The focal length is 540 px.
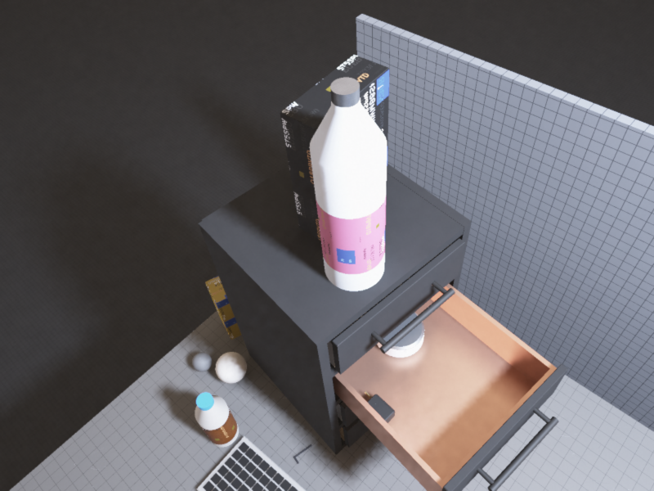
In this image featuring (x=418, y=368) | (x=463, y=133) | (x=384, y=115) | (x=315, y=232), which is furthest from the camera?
(x=463, y=133)

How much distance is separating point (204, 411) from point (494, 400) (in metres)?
0.513

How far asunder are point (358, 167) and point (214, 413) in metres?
0.623

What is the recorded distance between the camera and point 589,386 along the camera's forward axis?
140.2 cm

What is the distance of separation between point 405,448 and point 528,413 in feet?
0.625

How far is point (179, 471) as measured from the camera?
1074mm

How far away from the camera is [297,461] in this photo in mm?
1068

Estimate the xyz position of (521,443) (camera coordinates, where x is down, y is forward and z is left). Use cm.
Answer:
(38.7, 106.2, -38.1)

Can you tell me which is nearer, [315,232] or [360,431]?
[315,232]

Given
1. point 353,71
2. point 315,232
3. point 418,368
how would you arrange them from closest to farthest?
point 353,71 → point 315,232 → point 418,368

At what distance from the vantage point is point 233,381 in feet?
3.778

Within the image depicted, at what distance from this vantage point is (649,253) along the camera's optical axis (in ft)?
3.342

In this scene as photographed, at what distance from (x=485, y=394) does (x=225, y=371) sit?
1.761 ft

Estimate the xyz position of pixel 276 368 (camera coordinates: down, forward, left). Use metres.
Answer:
(0.239, 1.052, 0.098)

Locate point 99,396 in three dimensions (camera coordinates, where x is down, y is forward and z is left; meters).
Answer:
(0.567, 2.035, 0.856)

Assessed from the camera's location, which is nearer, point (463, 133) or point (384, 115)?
point (384, 115)

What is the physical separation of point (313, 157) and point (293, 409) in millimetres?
693

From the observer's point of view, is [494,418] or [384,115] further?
[494,418]

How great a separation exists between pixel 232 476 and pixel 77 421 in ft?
3.945

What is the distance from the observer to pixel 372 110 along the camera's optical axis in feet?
2.426

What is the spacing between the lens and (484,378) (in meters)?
0.901

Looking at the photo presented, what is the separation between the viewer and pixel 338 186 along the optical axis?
61.1 cm

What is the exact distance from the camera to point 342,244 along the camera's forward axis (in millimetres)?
691
